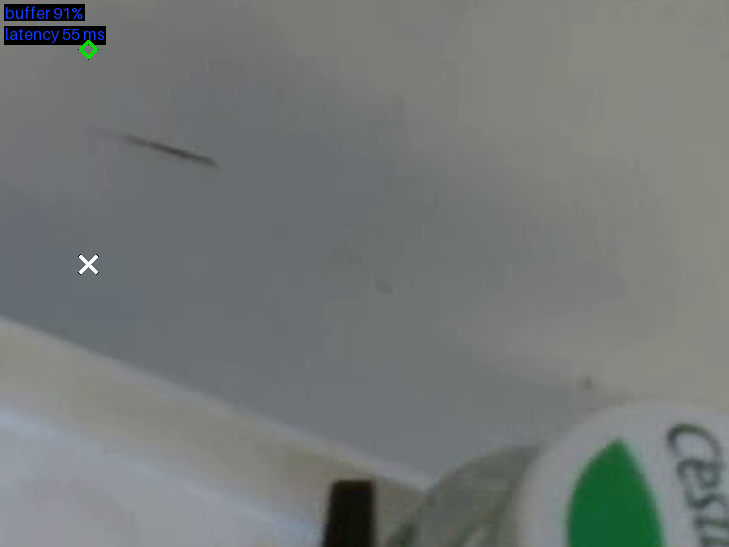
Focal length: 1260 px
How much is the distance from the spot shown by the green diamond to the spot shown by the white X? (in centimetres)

7.1 cm.

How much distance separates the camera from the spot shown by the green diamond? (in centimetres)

37.9 cm.

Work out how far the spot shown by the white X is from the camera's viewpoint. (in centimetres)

35.0 cm.

